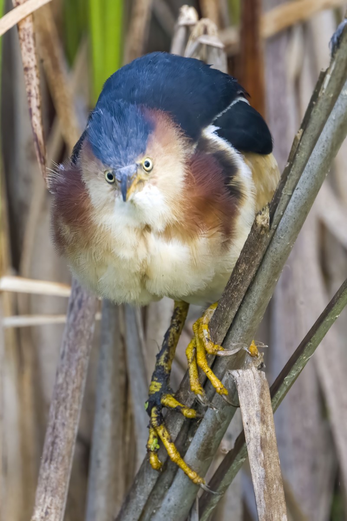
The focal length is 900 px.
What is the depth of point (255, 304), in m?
0.379
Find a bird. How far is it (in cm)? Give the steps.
Pixel: (163, 205)
Edge pixels: (154, 468), (169, 55)
Size in pixels = √((169 − 154)² + (468 − 55)²) = 413 px
Real size ≈ 20.0 cm
Depth = focal length × real size ÷ size in pixels = 900 × 20.0 ÷ 413 = 43.6 cm
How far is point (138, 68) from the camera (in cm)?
46.6
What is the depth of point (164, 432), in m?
0.453
